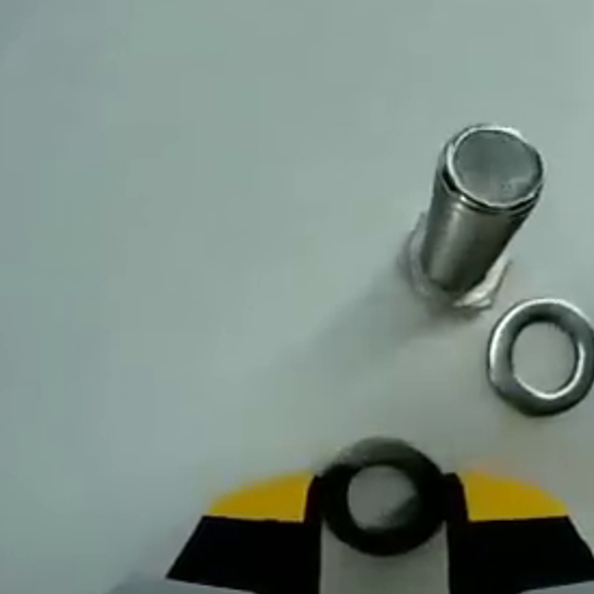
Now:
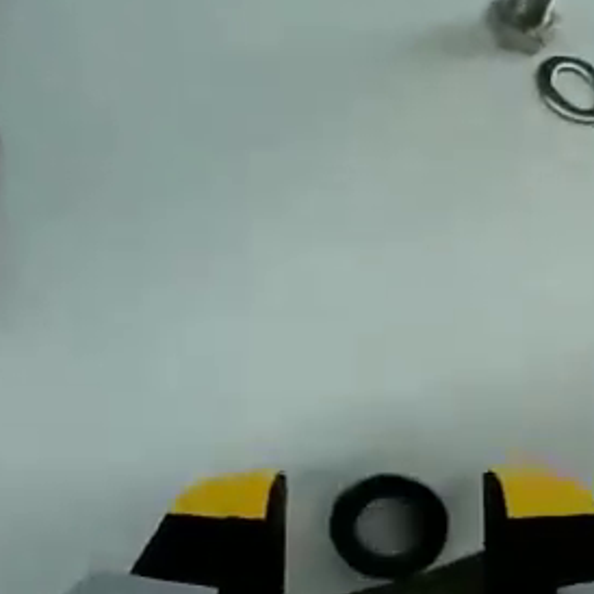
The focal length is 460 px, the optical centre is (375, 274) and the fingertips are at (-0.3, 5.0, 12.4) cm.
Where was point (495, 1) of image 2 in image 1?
[405, 244]
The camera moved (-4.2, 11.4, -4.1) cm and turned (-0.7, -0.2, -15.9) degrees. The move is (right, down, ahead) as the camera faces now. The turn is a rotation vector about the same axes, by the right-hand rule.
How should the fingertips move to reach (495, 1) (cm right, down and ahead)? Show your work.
Match in image 1: (405, 244)
Lens distortion: too large to triangulate
Depth by eye ≈ 16.7 cm
Right of the camera ≈ 5.1 cm
Down from the camera ≈ -11.7 cm
Offset = (right, down, depth) - fingertips = (5.1, -11.7, 16.7) - (-0.3, 5.0, 12.4) = (5.4, -16.7, 4.3) cm
Between the fingers? no
